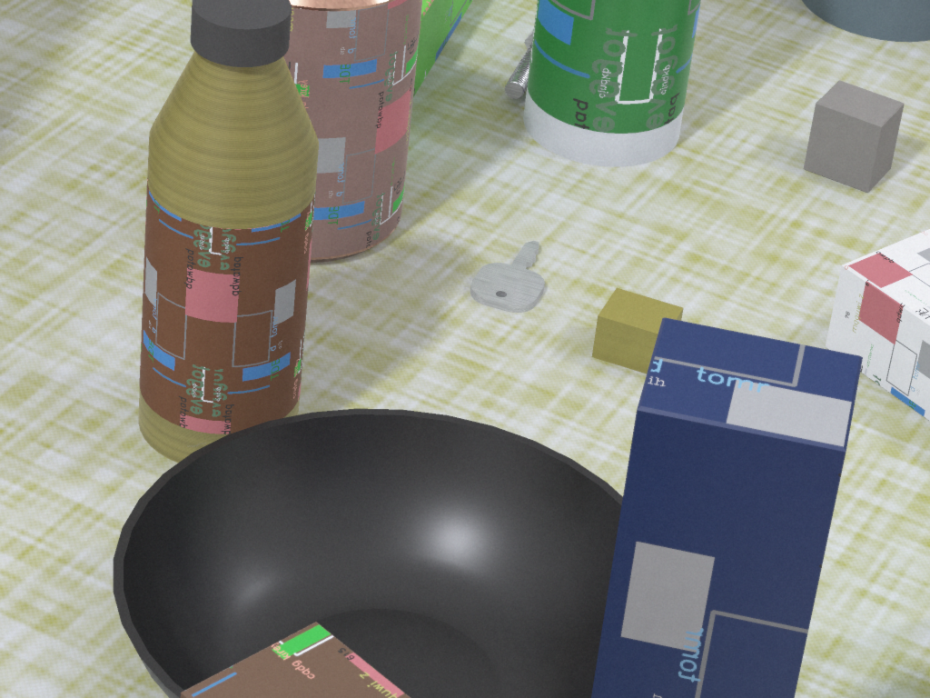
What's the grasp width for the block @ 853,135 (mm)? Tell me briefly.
About 35 mm across.
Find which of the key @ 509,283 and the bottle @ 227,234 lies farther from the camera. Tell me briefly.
The key lies farther out.
